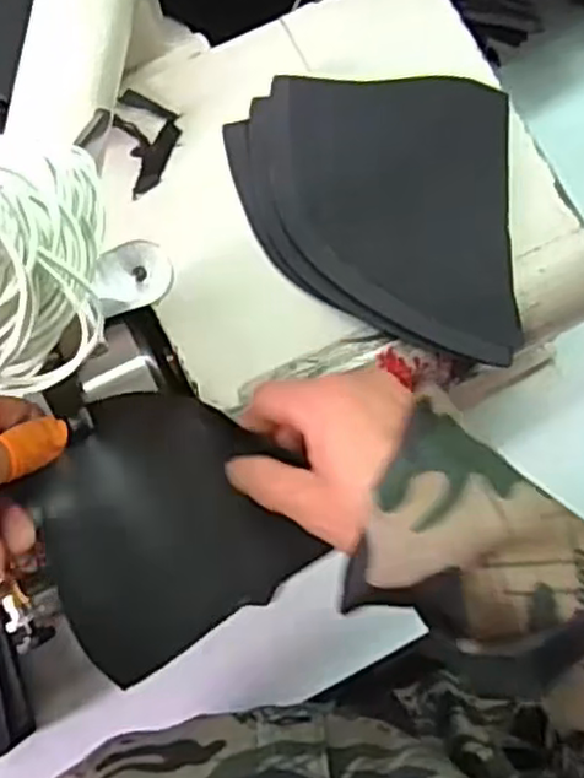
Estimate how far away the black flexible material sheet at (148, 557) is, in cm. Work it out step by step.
Edges: (62, 608), (297, 460)
Physical size ≈ 12.9 cm
Apparent size = sqrt((297 - 62)^2 + (608 - 460)^2) = 278 px
Focal length ≈ 850 px
Depth = focal length * physical size / apparent size = 850 * 12.9 / 278 = 39.4 cm
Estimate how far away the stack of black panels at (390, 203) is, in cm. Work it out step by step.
Edges: (226, 159), (508, 159)
Physical size ≈ 14.6 cm
Apparent size = 508 - 226 = 282 px
Depth = focal length * physical size / apparent size = 850 * 14.6 / 282 = 44.0 cm
